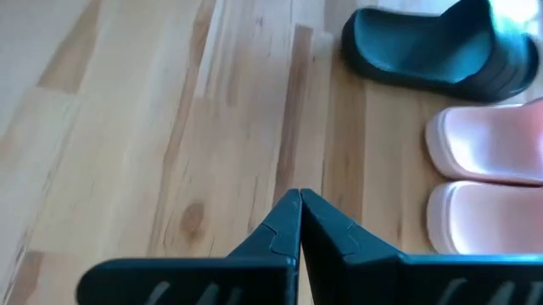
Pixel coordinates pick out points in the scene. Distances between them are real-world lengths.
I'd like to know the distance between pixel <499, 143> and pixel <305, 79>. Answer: 223 mm.
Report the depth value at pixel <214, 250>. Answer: 225 mm.
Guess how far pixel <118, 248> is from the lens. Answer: 210 mm.
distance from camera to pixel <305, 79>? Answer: 285 mm.
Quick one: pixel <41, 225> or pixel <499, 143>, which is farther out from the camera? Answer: Pixel <499, 143>.
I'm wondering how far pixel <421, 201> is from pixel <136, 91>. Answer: 294 mm.
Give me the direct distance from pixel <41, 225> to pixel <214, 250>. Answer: 128 mm.
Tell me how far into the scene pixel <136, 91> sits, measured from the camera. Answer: 243 mm.
